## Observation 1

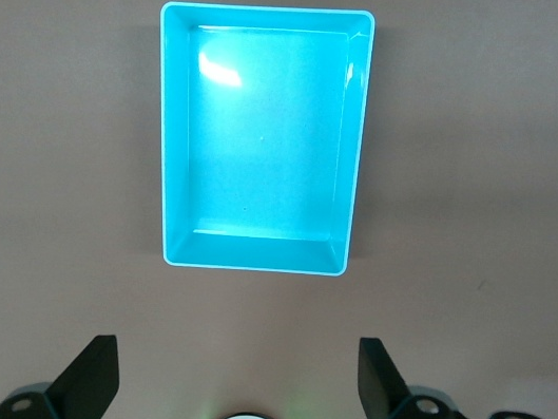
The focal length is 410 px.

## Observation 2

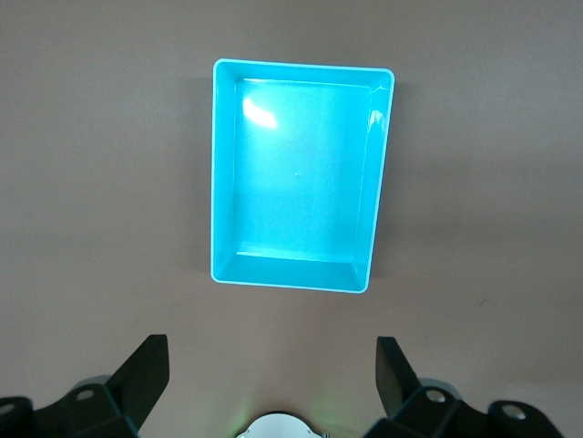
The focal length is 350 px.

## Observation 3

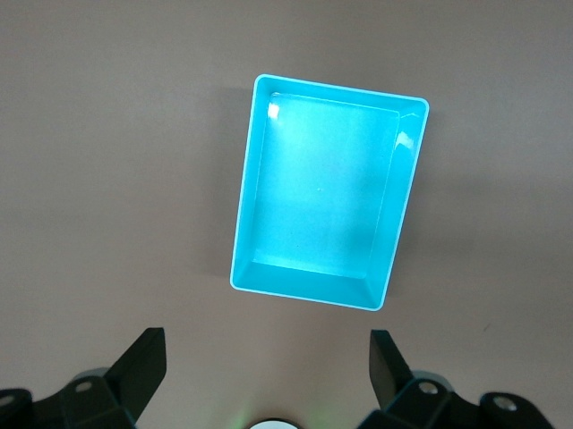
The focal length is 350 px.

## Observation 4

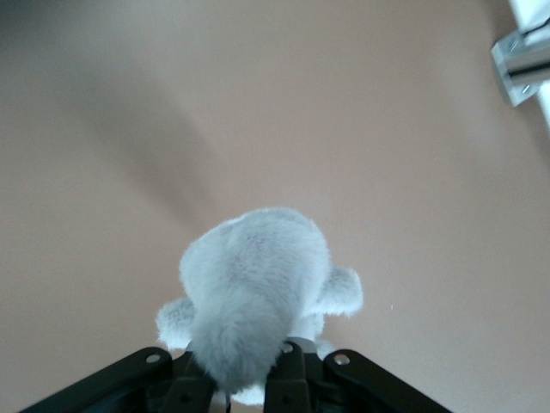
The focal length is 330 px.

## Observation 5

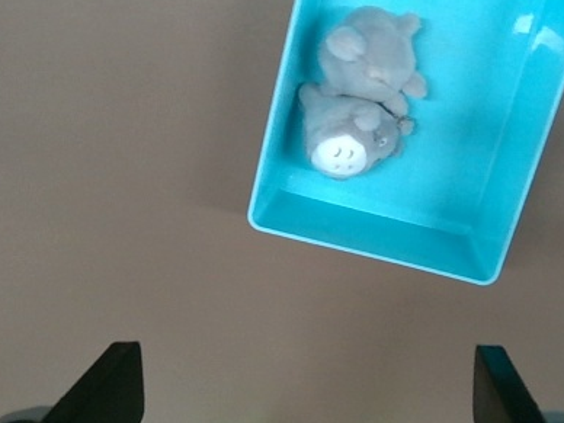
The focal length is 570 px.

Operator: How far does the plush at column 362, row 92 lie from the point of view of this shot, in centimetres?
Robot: The plush at column 362, row 92 sits 52.8 cm from the camera.
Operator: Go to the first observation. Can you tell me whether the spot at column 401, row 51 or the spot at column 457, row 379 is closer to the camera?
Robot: For the spot at column 401, row 51 versus the spot at column 457, row 379, closer to the camera is the spot at column 401, row 51.
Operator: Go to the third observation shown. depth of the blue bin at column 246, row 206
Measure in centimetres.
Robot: The blue bin at column 246, row 206 sits 55.6 cm from the camera.
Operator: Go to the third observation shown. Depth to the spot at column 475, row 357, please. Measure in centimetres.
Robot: The distance between the camera and the spot at column 475, row 357 comes out to 67.0 cm.
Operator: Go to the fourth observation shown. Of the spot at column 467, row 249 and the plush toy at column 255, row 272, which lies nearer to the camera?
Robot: Of the spot at column 467, row 249 and the plush toy at column 255, row 272, nearest the camera position is the plush toy at column 255, row 272.
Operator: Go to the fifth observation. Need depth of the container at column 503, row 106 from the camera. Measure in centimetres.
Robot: The z-distance from the camera to the container at column 503, row 106 is 56.5 cm.
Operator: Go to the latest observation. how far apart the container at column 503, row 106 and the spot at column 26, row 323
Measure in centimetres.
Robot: The distance of the container at column 503, row 106 from the spot at column 26, row 323 is about 60.9 cm.
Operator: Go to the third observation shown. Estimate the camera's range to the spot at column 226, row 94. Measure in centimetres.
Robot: The spot at column 226, row 94 has a depth from the camera of 57.4 cm.
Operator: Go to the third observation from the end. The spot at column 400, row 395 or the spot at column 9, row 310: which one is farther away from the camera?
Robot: Out of the spot at column 400, row 395 and the spot at column 9, row 310, the one further from the camera is the spot at column 9, row 310.
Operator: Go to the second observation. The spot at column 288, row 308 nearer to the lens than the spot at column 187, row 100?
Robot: Nope
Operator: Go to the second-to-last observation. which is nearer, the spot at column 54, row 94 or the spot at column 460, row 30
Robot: Out of the spot at column 54, row 94 and the spot at column 460, row 30, closest to the camera is the spot at column 54, row 94.
